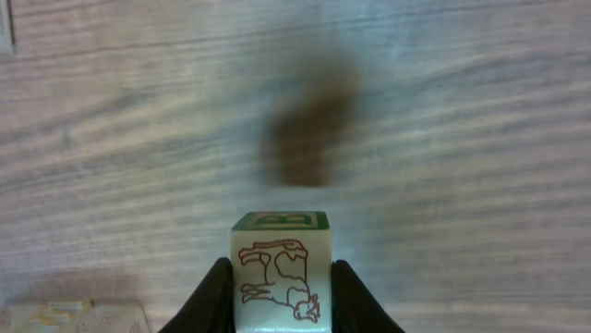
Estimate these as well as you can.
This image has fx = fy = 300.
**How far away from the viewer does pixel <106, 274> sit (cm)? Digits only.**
17

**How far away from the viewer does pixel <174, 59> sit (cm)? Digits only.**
13

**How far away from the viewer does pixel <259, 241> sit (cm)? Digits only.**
9

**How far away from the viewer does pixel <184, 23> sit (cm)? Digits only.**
13

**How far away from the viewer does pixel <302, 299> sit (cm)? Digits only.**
8

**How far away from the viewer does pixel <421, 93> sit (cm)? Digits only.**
13

